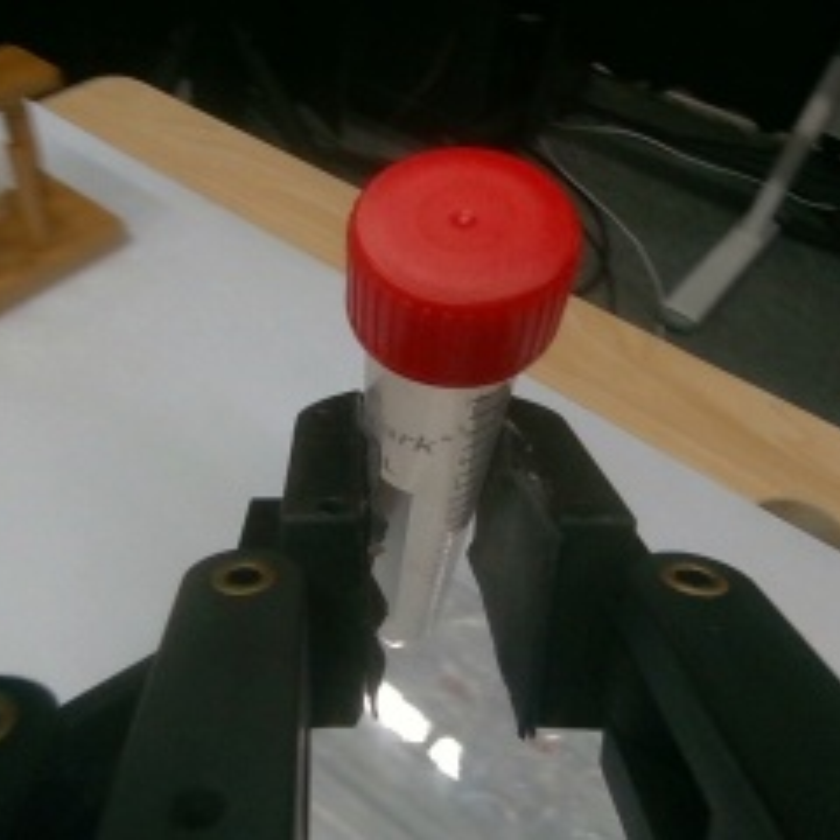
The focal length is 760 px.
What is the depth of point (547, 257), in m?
0.052
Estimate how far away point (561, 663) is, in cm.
7.9
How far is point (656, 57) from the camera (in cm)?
189.7
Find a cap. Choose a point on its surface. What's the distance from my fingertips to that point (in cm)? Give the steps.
Where the fingertips would meet: pixel (408, 463), depth: about 11.2 cm
Cap: pixel (467, 229), depth: about 5.4 cm
Ahead = object depth - fingertip depth = 5.4 - 11.2 = -5.8 cm
Right of the fingertips: about 0.0 cm
Down from the fingertips: about -2.0 cm
Distance = sqrt(ahead^2 + right^2 + down^2) = sqrt((-5.8)^2 + 0.0^2 + (-2.0)^2) = 6.1 cm
